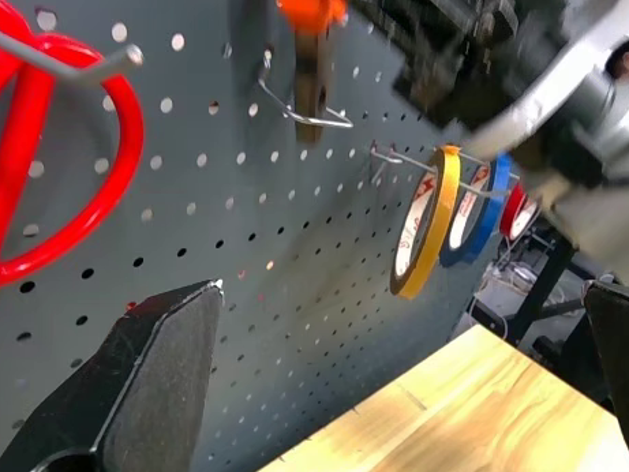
Query: Find the distance between the spot at pixel x=334, y=216 and the camera.
Result: 361 millimeters
Query: What's the camera's distance to the spot at pixel x=169, y=317?
Result: 82 millimeters
Query: For the spot at pixel x=557, y=384 and the spot at pixel x=228, y=130, whose distance to the camera is larger?
Result: the spot at pixel x=557, y=384
Query: Please report the distance between the lens and the spot at pixel x=217, y=416.
Result: 373 millimeters
Query: I'd like to know the distance between the spot at pixel x=169, y=317 and the spot at pixel x=485, y=218.
Result: 316 millimeters
